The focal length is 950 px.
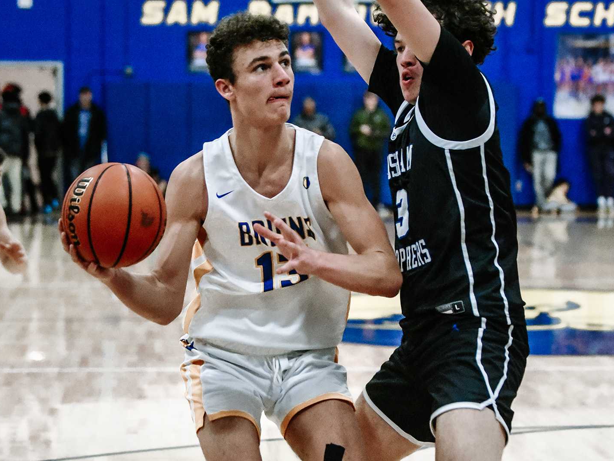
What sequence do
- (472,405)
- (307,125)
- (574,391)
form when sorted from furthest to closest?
1. (307,125)
2. (574,391)
3. (472,405)

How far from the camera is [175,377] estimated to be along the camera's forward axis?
234 inches

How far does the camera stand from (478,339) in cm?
289

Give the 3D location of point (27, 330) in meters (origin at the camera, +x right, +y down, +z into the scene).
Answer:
(-2.14, 0.77, 7.31)

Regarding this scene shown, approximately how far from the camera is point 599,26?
58.1ft

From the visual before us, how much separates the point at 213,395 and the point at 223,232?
55 cm

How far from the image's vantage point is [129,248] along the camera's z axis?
2993 mm

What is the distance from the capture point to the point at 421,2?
2.86 metres

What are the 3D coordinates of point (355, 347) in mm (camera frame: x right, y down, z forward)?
(339, 818, 6665)

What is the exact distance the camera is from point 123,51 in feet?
56.7

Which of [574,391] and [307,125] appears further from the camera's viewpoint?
[307,125]

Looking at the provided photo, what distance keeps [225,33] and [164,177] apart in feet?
46.6

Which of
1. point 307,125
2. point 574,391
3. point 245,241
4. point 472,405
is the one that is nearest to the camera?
point 472,405

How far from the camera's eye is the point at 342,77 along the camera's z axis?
17.6 metres

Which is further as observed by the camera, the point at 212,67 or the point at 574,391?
the point at 574,391

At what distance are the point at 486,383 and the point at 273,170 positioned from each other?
3.50 ft

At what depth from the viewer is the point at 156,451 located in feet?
15.1

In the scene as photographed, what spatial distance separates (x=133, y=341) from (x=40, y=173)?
9.91 meters

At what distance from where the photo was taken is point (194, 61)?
1737 centimetres

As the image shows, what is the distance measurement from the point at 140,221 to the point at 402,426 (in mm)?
1126

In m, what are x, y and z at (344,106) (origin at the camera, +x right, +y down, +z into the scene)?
(0.68, -2.24, 17.27)

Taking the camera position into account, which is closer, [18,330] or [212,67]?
[212,67]

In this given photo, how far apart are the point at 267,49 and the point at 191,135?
14048 millimetres
